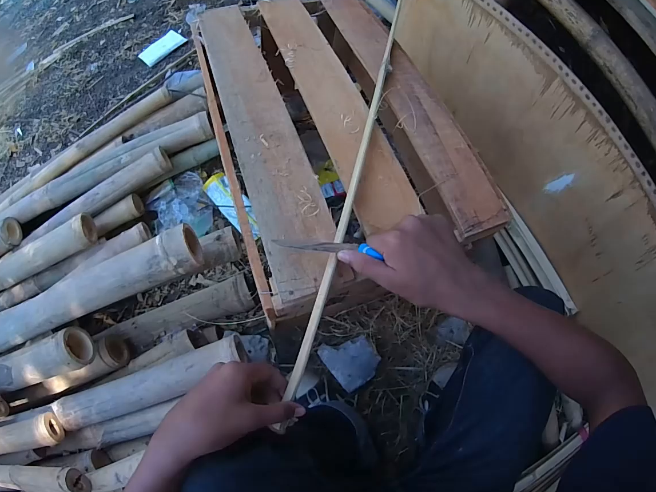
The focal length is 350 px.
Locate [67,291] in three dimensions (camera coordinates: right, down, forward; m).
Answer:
(-0.474, 0.092, 0.511)

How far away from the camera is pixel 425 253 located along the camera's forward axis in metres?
0.33

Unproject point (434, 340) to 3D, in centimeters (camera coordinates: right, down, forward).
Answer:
(23.6, 20.7, 72.9)

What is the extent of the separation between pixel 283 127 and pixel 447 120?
259 mm

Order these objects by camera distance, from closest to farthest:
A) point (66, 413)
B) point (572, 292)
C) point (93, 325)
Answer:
1. point (66, 413)
2. point (572, 292)
3. point (93, 325)

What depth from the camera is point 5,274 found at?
652mm

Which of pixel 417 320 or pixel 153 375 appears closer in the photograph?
pixel 153 375

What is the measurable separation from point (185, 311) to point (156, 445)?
21.14 inches

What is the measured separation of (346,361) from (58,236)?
725 millimetres

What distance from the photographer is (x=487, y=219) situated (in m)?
0.45

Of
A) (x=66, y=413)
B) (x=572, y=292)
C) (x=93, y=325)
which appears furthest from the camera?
(x=93, y=325)

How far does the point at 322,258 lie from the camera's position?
0.40 metres

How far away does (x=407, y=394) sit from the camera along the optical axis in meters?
0.73

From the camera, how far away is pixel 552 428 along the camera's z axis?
2.140 feet

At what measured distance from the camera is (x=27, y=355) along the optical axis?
1.582 feet

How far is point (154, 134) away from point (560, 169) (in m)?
0.98

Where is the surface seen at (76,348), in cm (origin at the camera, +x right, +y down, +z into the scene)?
(-48.1, 21.1, 53.5)

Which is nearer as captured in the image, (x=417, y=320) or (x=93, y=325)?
(x=417, y=320)

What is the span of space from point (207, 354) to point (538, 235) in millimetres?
758

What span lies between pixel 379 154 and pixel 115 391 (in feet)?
2.02

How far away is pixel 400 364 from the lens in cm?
73.0

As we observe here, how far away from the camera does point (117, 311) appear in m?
0.82
